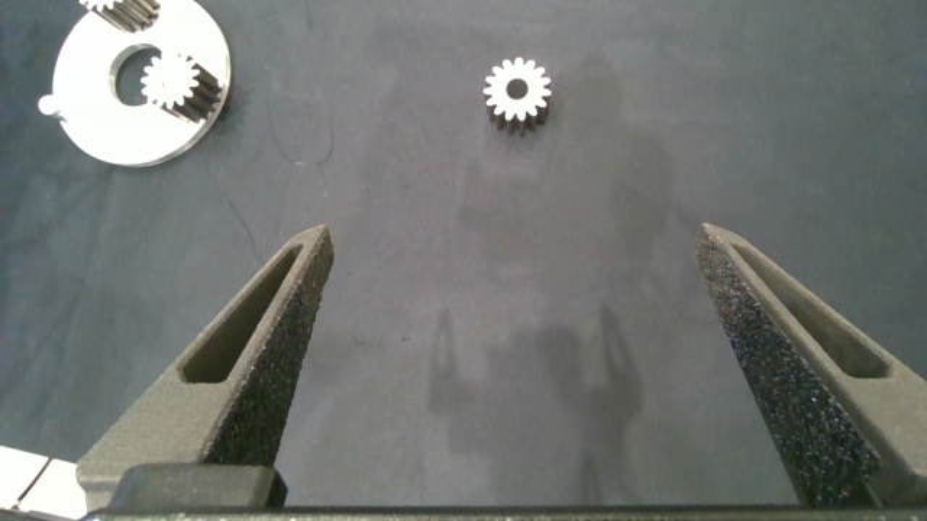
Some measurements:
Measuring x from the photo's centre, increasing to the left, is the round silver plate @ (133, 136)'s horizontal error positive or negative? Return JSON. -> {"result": "positive"}
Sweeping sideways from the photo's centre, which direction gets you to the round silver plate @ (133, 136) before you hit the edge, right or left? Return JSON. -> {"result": "left"}
